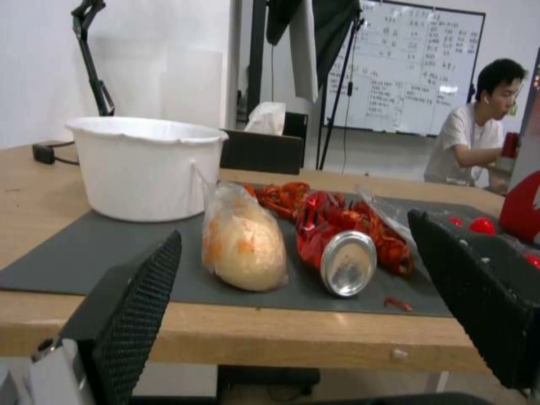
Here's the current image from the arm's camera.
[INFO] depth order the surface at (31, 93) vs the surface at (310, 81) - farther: surface at (310, 81)
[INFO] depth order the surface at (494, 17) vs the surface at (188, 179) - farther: surface at (494, 17)
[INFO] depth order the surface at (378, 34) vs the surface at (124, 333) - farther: surface at (378, 34)
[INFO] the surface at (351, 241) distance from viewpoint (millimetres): 245
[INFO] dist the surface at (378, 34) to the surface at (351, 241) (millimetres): 2634
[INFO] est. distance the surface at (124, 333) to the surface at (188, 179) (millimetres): 303
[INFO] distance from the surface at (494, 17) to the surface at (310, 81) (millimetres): 2366
